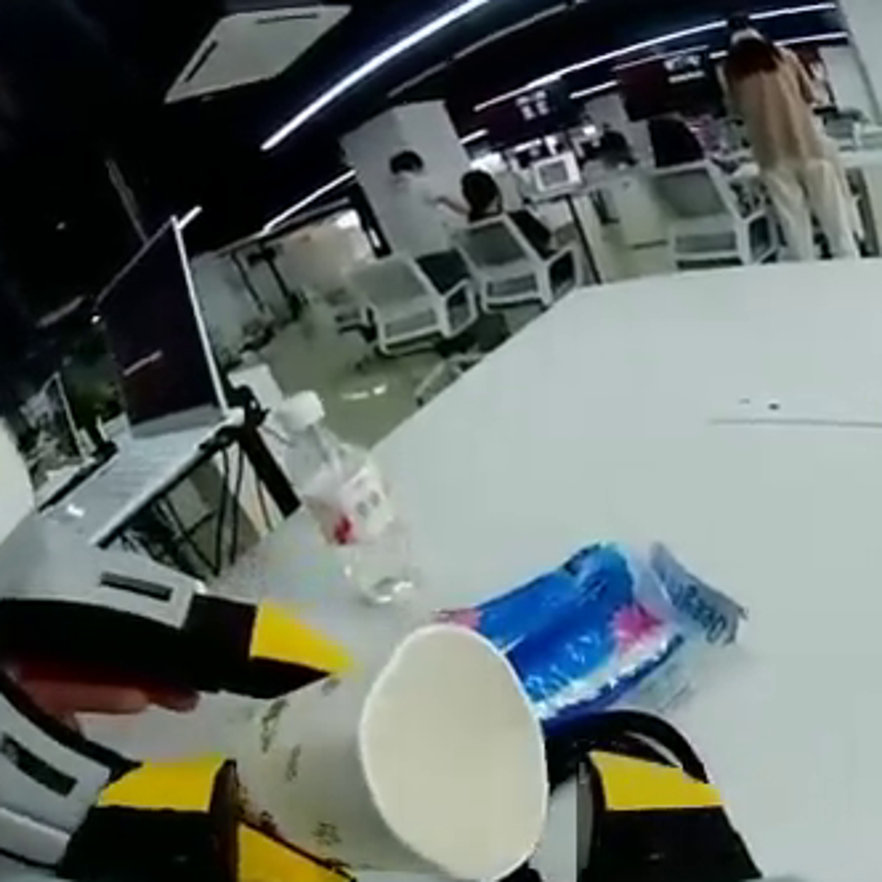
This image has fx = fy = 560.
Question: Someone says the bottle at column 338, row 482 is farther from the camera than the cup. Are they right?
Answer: yes

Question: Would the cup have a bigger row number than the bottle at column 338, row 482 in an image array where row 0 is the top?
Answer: yes

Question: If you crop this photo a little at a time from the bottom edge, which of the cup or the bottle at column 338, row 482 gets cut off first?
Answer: the cup

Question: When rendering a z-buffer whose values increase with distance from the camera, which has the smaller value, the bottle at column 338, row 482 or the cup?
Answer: the cup

